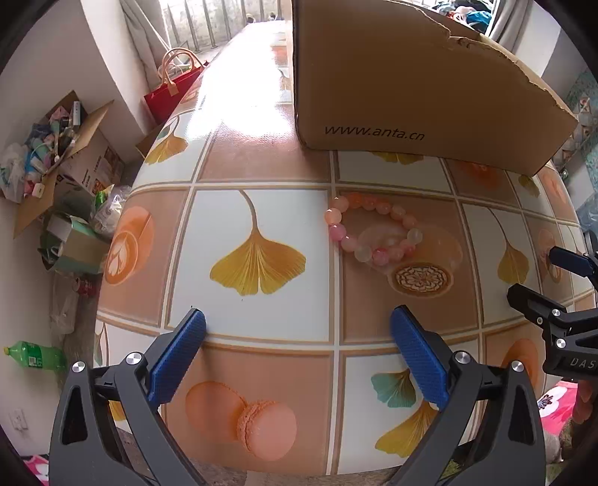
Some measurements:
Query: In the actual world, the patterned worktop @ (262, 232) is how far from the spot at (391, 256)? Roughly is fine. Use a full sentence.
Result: The spot at (391, 256) lies at a distance from the patterned worktop @ (262, 232) of about 7 cm.
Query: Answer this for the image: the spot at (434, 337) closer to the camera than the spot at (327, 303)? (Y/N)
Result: Y
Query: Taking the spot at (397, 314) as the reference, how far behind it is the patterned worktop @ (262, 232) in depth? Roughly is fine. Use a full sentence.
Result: The patterned worktop @ (262, 232) sits deeper in the scene than the spot at (397, 314), by 3 cm.
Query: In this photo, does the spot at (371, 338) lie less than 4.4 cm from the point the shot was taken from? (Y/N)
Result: N
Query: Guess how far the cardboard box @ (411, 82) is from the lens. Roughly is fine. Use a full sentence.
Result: The image puts the cardboard box @ (411, 82) at a depth of 9 cm.
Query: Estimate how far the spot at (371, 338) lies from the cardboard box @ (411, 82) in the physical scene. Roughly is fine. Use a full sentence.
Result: Between the cardboard box @ (411, 82) and the spot at (371, 338), the distance is 14 cm.
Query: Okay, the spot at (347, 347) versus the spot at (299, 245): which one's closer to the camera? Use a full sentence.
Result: In this photo, of the spot at (347, 347) and the spot at (299, 245), the one closer to the camera is the spot at (347, 347).
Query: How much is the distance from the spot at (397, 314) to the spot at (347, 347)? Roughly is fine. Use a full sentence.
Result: The 3D distance between the spot at (397, 314) and the spot at (347, 347) comes to 3 cm.
